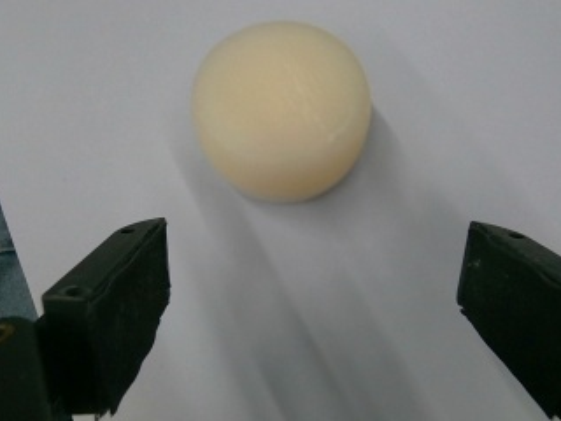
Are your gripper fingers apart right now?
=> Yes, they're apart.
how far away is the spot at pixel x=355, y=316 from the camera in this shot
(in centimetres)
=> 14.5 cm
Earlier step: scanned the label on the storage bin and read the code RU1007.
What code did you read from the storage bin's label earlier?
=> The code on the storage bin's label was RU1007.
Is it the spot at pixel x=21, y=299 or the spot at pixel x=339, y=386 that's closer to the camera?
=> the spot at pixel x=339, y=386
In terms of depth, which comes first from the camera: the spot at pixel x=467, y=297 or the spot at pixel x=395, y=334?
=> the spot at pixel x=467, y=297
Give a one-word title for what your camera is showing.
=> Gripping
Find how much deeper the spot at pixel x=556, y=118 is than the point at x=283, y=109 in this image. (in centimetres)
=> 3.8 cm
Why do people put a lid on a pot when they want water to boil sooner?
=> A lid traps heat and steam, so the water warms up faster.
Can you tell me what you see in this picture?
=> A smooth, rounded, cream-coloured object sits on a plain pale surface, with black gripper fingers at the left and right edges.
